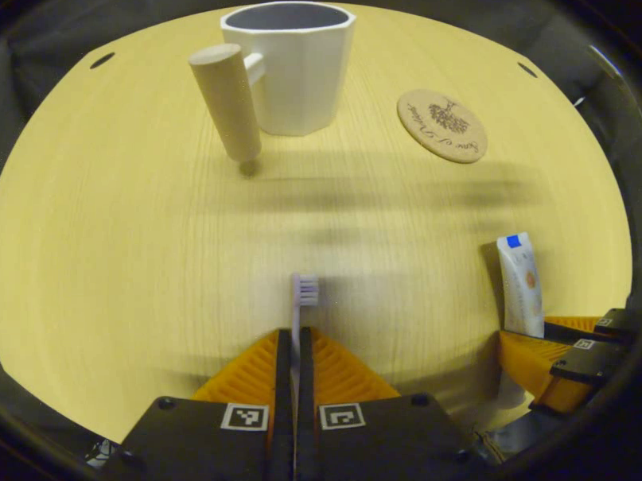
(1) Which of these two is further from the camera: the coaster at pixel (442, 126), the cup at pixel (295, 65)? Reply in plain English.
Solution: The coaster is further away.
(2) I'm trying to figure out if the spot at pixel (254, 161) or the toothbrush at pixel (303, 293) is closer to the camera. Which? Reply in plain English.
Solution: Closer: the toothbrush at pixel (303, 293)
(3) Estimate the camera's range to the desktop at pixel (111, 241). A rough figure will do. Reply in plain English.
Solution: 140 mm, roughly.
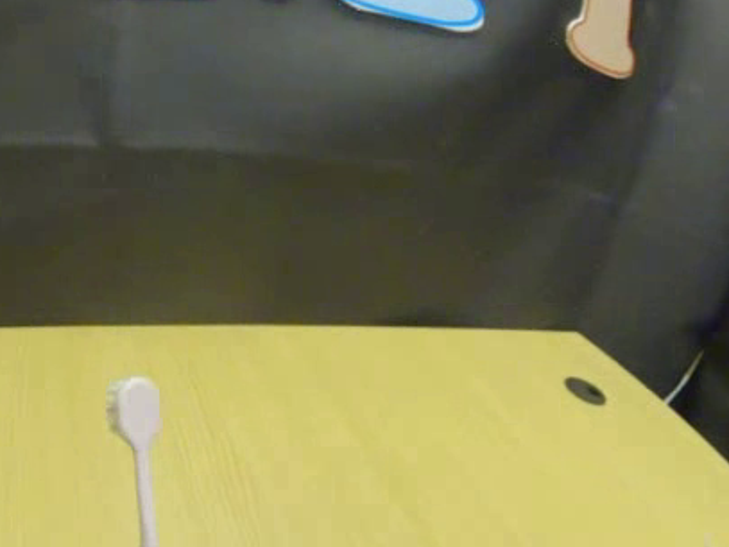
(4) Which of these two is further from the camera: the spot at pixel (586, 495), the spot at pixel (323, 239)? Reply in plain English.
Solution: The spot at pixel (323, 239) is further away.
(5) I'm trying to figure out if the spot at pixel (124, 406) or the spot at pixel (192, 131) is closer to the camera. Which? Reply in plain English.
Solution: Closer: the spot at pixel (124, 406)
(6) Estimate the camera's range to the spot at pixel (276, 137). A rough figure will do. Reply in plain English.
Solution: 551 mm, roughly.
